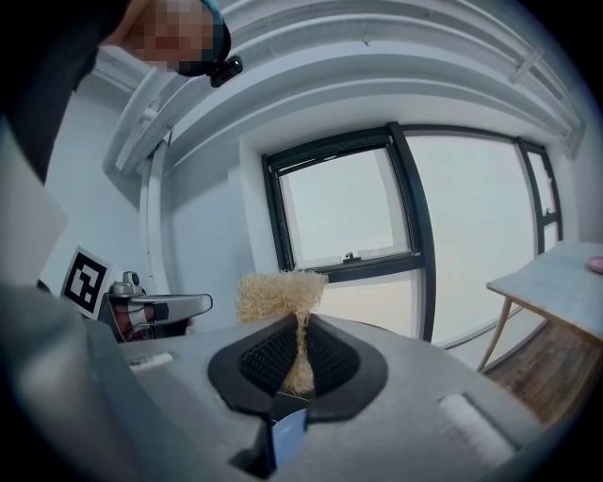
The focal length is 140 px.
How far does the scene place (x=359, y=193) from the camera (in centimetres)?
88.7

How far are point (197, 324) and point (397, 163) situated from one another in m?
1.800

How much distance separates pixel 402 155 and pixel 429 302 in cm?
94.3

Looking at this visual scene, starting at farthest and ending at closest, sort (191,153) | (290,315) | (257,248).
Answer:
(191,153) → (257,248) → (290,315)

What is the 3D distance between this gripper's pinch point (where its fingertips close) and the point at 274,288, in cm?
2.2

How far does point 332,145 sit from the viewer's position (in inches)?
32.75

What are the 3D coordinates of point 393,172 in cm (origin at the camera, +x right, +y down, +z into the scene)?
(61.1, -46.2, 80.8)

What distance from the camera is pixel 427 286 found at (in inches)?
26.83

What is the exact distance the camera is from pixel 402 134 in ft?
2.278

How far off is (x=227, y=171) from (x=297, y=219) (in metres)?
0.547

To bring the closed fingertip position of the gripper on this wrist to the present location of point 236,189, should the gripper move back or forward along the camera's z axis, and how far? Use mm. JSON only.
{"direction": "forward", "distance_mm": 575}

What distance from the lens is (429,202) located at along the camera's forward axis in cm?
73.2

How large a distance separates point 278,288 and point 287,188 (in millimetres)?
996

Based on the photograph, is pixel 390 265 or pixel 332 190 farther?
pixel 332 190

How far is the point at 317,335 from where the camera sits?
0.270ft

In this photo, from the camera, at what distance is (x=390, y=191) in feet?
2.731

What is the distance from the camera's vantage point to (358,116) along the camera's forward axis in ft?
2.153

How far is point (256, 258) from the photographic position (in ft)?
2.274

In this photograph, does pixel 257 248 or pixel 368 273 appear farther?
pixel 368 273

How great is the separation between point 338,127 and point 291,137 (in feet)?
1.033

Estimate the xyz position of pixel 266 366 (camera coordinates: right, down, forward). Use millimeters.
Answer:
(-20, 69, 62)

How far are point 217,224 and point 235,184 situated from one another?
0.248 meters

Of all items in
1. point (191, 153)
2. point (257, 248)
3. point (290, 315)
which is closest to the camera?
point (290, 315)

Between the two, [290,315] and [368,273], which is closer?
[290,315]

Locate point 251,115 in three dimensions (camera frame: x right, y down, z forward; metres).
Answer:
(-0.316, -0.773, 0.671)

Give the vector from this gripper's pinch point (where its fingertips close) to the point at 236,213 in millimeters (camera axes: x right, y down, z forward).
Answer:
(-337, -197, 577)

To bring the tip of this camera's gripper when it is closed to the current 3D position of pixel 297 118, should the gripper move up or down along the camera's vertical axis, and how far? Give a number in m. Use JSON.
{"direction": "up", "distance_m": 0.733}
